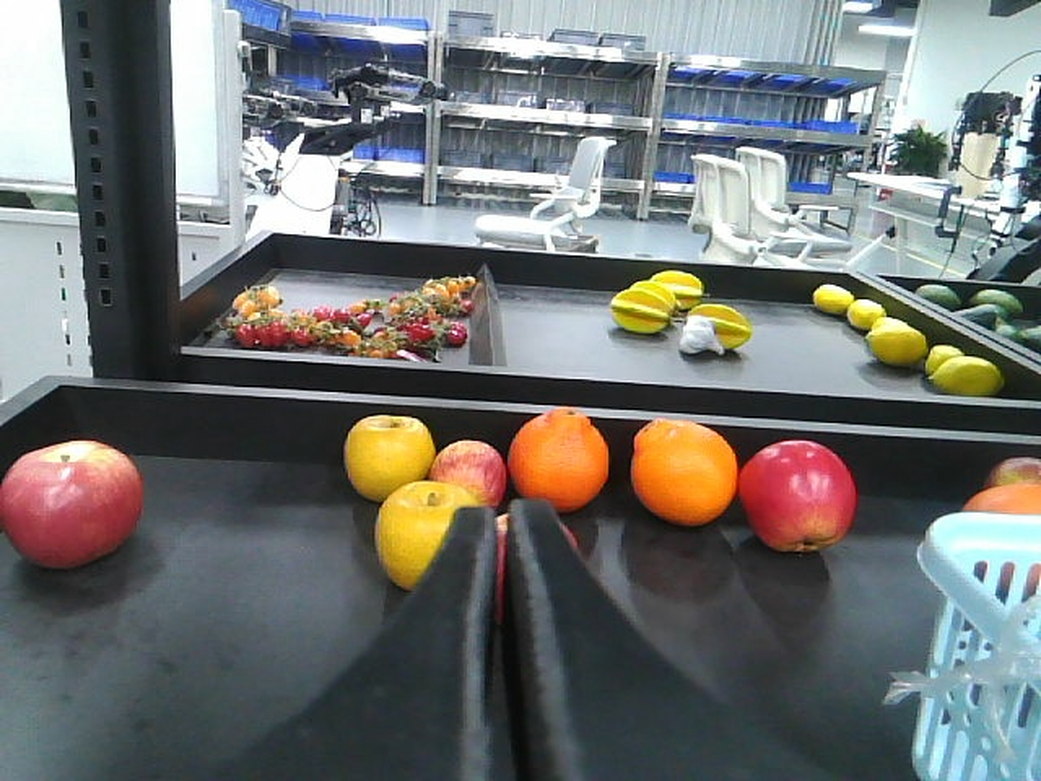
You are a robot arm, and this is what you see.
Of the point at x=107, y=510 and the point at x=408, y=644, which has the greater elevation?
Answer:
point at x=408, y=644
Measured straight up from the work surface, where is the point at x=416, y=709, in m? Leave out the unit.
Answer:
0.311
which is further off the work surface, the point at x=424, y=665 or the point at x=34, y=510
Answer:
point at x=424, y=665
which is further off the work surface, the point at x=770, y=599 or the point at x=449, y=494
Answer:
point at x=449, y=494
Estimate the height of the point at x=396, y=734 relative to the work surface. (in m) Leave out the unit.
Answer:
0.311
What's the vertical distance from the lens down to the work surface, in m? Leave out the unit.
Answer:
0.362
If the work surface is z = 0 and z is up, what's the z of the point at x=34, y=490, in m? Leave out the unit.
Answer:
0.068
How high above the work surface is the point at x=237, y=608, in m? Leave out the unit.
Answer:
0.000
